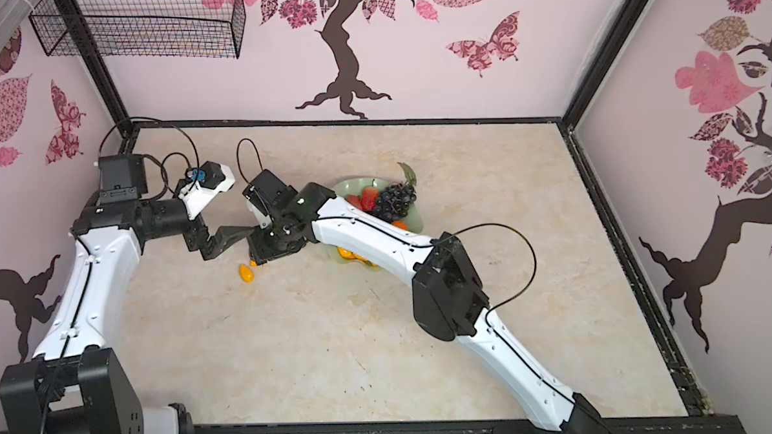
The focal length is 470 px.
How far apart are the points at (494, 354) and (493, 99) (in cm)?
76.9
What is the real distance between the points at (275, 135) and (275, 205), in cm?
48.2
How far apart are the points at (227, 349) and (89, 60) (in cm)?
70.6
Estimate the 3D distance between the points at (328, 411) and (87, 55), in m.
0.89
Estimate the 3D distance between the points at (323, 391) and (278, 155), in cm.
56.0
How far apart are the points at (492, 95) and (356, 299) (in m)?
0.66
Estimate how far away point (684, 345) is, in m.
0.92
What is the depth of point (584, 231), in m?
1.03
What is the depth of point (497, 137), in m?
1.21
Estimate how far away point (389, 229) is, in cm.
66.0
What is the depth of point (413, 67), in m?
1.17
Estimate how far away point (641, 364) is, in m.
0.86
